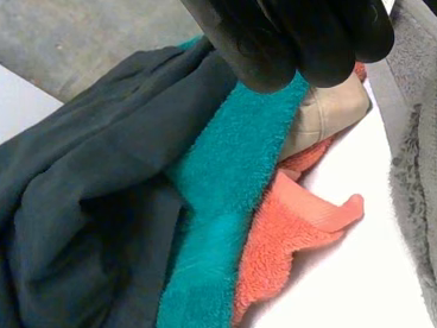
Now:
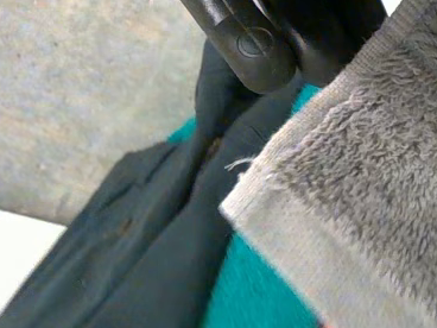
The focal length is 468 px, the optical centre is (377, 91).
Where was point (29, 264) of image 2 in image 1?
[28, 125]
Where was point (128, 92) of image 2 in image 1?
[151, 2]
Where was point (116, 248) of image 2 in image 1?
[124, 100]
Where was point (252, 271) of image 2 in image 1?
[230, 129]
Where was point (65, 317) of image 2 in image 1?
[78, 132]
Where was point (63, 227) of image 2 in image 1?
[63, 105]
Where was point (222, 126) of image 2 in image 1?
hidden
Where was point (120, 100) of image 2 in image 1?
[142, 7]
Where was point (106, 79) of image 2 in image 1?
out of view
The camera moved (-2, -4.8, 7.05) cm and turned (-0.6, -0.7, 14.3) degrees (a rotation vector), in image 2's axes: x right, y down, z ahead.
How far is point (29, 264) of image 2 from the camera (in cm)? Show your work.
In image 1: (28, 125)
Lens distortion: too large to triangulate
Estimated depth ≈ 48.7 cm
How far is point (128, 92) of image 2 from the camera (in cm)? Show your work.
In image 1: (151, 2)
Lens distortion: small
With the camera's turn undone = (151, 2) rotated by (0.6, 0.7, -14.3) degrees = (142, 55)
Shift in y = 55 - 92 = -37 px
Pixels from centre = 55 - 91 = -36 px
Depth = (focal length · move down - pixels from centre · move ahead) / shift = (468 · (-4.8) - (-36) · 7.05) / (-37) = (-2246.4 - (-253.8)) / (-37) = -1992.6 / (-37) = 53.9 cm
